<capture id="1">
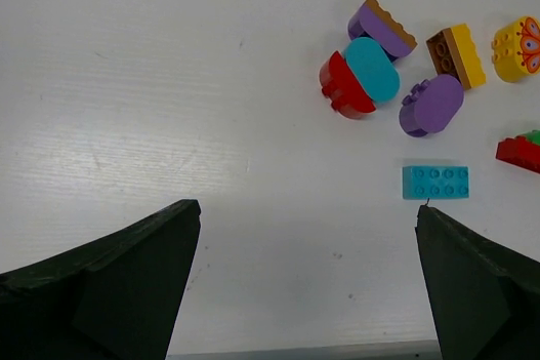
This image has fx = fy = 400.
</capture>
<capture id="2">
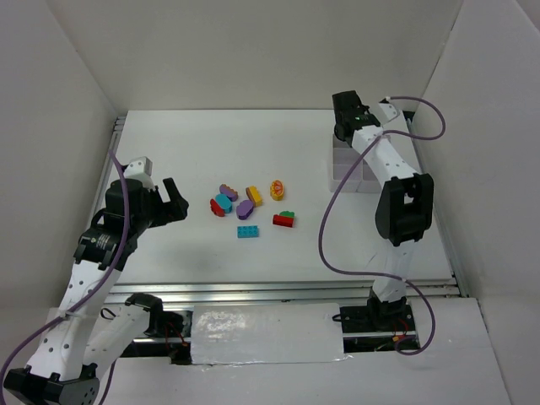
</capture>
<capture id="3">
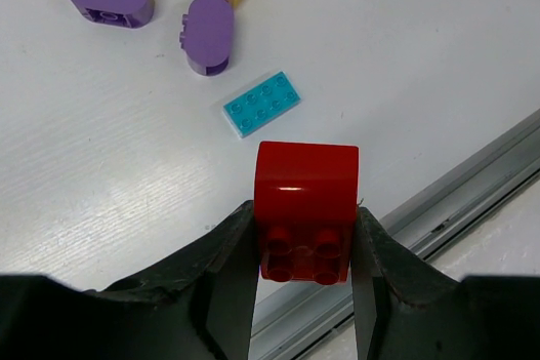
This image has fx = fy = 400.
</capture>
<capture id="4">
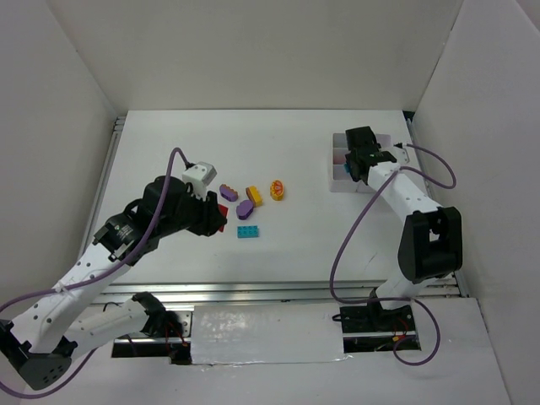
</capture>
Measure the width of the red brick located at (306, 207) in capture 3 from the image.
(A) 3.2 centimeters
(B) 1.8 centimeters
(A) 3.2 centimeters
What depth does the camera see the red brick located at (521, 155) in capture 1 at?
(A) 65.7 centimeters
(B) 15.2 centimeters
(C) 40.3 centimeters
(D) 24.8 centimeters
(C) 40.3 centimeters
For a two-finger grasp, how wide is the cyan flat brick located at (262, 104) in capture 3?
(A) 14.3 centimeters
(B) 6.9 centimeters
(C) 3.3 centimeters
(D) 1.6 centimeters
(C) 3.3 centimeters
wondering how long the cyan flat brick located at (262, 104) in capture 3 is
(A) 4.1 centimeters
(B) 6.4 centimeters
(B) 6.4 centimeters
